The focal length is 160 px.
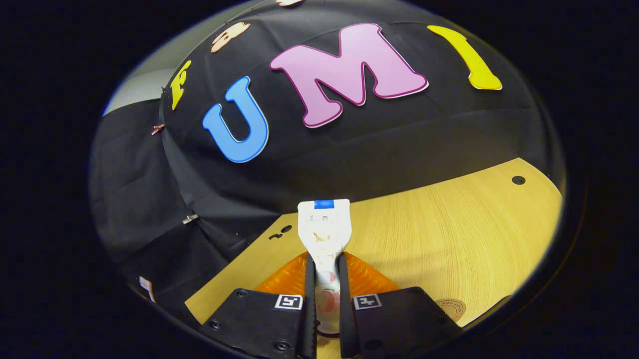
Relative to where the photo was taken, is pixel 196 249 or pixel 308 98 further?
pixel 196 249

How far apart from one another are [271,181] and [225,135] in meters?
0.299

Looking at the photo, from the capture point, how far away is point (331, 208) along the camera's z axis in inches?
5.34

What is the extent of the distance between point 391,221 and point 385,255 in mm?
125

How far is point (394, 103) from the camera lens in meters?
0.333

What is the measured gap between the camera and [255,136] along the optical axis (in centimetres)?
51.0

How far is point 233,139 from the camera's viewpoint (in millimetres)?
547

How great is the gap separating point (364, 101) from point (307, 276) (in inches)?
16.72

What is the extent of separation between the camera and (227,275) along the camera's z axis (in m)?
0.415

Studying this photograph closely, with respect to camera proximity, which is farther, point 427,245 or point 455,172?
point 455,172

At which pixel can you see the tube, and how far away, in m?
(324, 227), 0.127 m

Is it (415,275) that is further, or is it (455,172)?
(455,172)

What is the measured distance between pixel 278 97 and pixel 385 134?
0.334 metres

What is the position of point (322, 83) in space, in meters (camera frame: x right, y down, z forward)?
(0.005, -0.301, 0.347)

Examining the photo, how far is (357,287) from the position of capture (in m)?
0.080

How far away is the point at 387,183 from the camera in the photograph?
0.494 m

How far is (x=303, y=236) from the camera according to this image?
0.126 m

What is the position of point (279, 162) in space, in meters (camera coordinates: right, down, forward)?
(-0.145, -0.086, 0.553)

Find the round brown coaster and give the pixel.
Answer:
[452, 308]
